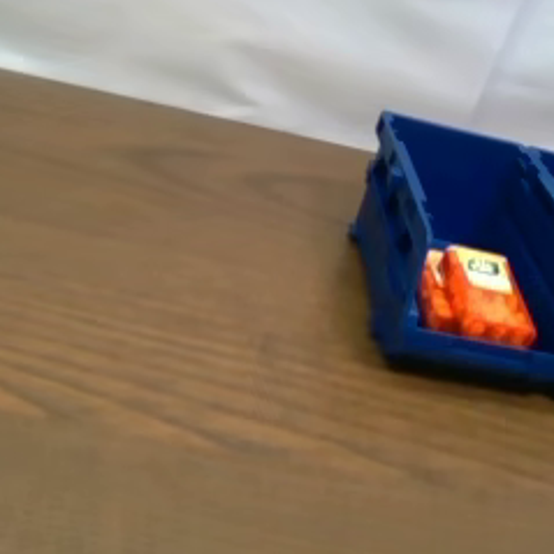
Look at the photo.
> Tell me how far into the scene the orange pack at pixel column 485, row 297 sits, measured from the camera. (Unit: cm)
38
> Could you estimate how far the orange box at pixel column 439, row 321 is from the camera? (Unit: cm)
38
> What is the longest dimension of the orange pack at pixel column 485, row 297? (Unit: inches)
2
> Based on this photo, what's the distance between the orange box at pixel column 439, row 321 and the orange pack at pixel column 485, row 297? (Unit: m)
0.03
